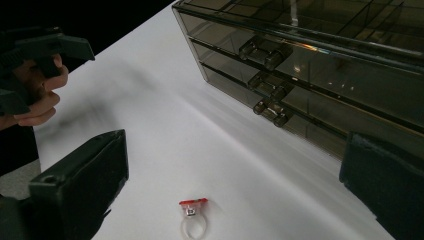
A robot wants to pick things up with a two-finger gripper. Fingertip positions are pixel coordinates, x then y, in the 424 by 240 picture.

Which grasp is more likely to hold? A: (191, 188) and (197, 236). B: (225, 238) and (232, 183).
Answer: A

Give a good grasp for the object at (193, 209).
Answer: [[194, 192], [203, 230]]

